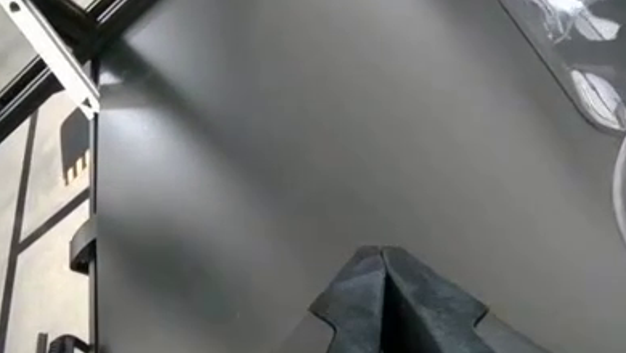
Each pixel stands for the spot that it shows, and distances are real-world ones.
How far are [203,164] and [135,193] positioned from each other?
7.1 centimetres

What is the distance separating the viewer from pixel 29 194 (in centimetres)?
241.5

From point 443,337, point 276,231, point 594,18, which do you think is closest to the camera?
point 443,337

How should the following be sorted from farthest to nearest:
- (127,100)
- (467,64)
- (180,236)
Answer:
(127,100) → (180,236) → (467,64)

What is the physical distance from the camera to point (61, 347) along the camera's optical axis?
344mm

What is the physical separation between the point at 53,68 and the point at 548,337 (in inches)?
20.05

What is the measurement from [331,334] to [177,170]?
0.341 m

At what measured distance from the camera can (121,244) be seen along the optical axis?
390 mm

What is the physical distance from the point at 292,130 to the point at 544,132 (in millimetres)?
157

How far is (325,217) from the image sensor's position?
0.948 ft

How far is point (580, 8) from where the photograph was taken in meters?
0.252

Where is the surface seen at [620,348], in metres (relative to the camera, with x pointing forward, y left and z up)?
(0.182, -0.110, -0.062)

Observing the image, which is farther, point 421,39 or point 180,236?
point 180,236

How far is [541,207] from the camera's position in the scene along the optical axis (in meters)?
0.221

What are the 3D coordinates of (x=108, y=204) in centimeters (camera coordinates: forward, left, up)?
(42.5, 16.5, -2.3)

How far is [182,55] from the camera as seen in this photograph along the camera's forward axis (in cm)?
46.7

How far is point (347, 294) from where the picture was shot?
0.262ft

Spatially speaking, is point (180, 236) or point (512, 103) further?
point (180, 236)

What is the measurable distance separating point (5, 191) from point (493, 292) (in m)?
2.878

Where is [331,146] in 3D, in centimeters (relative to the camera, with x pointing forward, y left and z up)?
(31.0, -1.1, 1.8)

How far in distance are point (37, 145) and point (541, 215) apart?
9.361 feet

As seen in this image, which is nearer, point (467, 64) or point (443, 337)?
point (443, 337)

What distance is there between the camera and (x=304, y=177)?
0.311m
